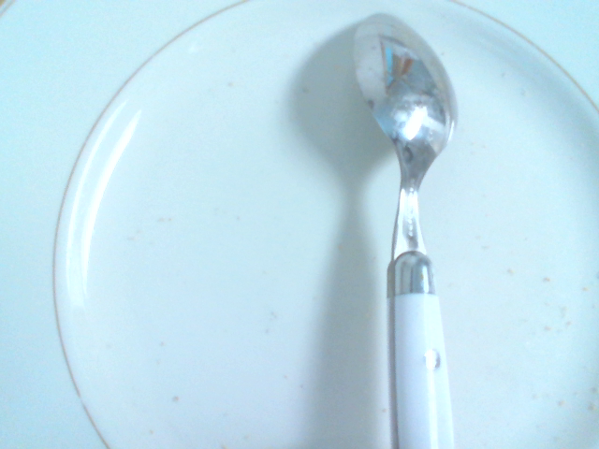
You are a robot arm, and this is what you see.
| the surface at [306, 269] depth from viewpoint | 16 cm. |
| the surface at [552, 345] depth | 15 cm. |
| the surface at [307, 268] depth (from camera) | 16 cm. |
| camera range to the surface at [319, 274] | 16 cm. |
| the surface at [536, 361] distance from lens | 15 cm. |
